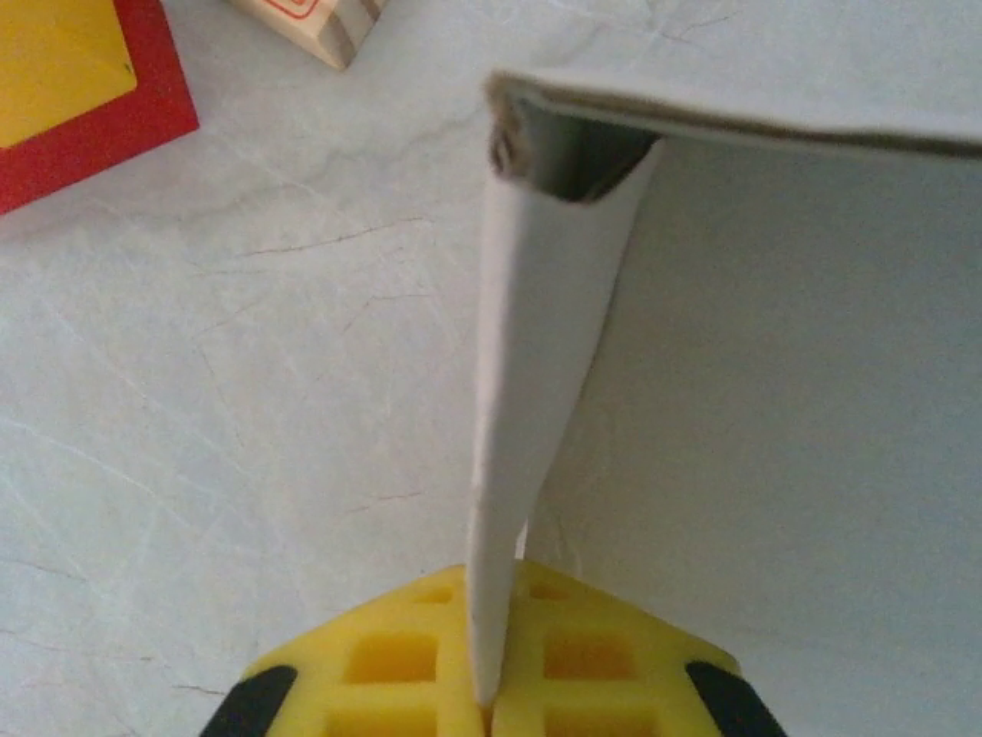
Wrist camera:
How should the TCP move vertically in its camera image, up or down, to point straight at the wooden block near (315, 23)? Up
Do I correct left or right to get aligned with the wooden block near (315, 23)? Left
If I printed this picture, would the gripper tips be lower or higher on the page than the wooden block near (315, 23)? Lower
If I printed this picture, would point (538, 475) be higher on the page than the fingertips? Yes
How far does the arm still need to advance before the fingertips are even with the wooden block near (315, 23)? 6.4 cm
